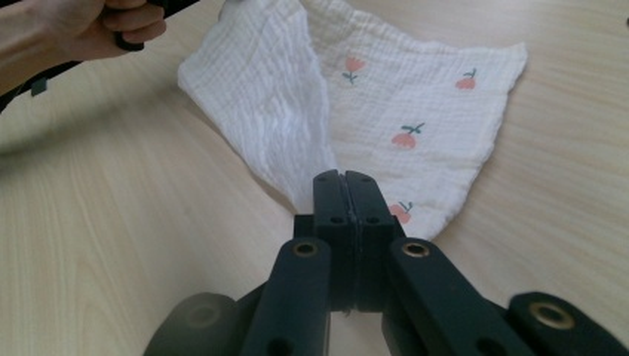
Prompt: Work out how far the spot at x=370, y=126 is from the spot at x=368, y=211. Measure in cm. A rough figure will do.
Response: 16 centimetres

Prompt: Work out how far the spot at x=427, y=278 is from the spot at x=585, y=211. Measure in cm. A rough figure will do.
Response: 16 centimetres

Prompt: Work out how far the spot at x=180, y=269 is from the spot at x=330, y=58. Measure in cm. A rough figure will do.
Response: 21 centimetres

Prompt: Could you estimate how much farther the spot at x=159, y=171 is from the camera than the spot at x=368, y=211? Measure in cm. A rough figure will do.
Response: 19 centimetres

Prompt: Depth reading at the spot at x=370, y=126? Measure in cm. A rough figure will do.
Response: 24 centimetres

Prompt: Estimate how far from the lens the spot at x=427, y=278 is. Measure in cm. A rough figure will do.
Response: 6 centimetres

Prompt: Estimate how far from the lens the spot at x=585, y=211 is. Measure in cm. A rough figure will do.
Response: 17 centimetres

Prompt: Does the gap between the lens and the spot at x=180, y=269 exceed 12 centimetres?
Response: Yes

